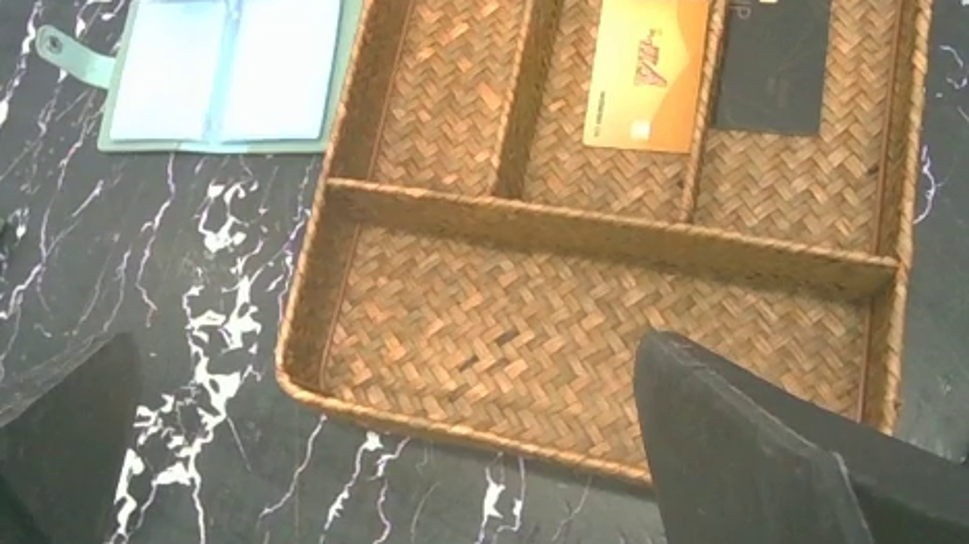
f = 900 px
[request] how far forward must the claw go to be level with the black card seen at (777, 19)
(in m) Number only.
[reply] 0.284
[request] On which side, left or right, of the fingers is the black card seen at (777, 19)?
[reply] right
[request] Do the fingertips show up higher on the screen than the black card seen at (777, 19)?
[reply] no
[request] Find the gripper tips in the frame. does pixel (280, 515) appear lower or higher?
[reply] lower
